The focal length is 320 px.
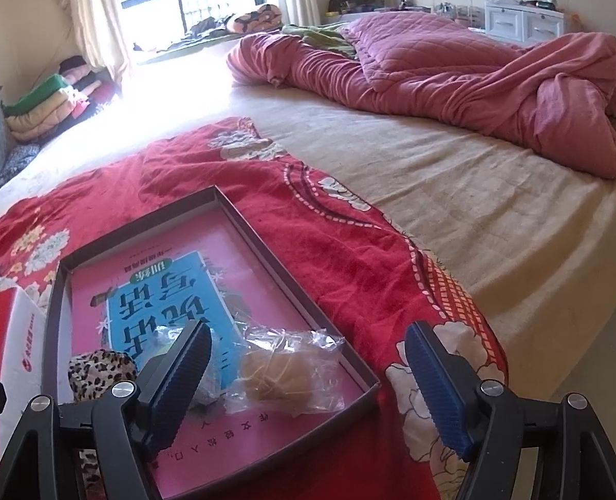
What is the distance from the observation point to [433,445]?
0.147 metres

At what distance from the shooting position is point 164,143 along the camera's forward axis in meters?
0.629

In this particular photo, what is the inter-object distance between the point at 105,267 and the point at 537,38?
2.008 meters

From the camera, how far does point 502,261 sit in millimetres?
248

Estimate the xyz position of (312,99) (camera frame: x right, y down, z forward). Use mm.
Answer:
(11, -381, 744)

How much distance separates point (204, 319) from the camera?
24.8 centimetres

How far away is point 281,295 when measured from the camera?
258 mm

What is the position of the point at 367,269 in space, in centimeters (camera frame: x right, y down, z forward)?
(4.8, 1.6, 25.6)

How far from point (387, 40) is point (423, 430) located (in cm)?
81.2

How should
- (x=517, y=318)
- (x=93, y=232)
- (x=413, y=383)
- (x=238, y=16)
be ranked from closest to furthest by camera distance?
(x=413, y=383)
(x=517, y=318)
(x=93, y=232)
(x=238, y=16)

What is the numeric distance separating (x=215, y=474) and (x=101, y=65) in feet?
9.307

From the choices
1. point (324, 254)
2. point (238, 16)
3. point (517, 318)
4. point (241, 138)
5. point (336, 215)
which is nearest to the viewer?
point (517, 318)

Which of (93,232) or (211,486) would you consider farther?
(93,232)

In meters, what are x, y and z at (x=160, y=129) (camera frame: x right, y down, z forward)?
(-0.412, -0.332, 0.770)

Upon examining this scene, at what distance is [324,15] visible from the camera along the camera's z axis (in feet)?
8.307

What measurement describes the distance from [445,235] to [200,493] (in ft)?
0.939

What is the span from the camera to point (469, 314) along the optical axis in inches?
8.03

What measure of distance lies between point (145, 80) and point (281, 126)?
241.6 cm

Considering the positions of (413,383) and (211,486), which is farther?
(413,383)

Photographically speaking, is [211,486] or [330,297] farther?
[330,297]

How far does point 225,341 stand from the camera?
0.750ft

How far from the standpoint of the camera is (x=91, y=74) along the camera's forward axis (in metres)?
1.787

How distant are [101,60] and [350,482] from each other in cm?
289.1
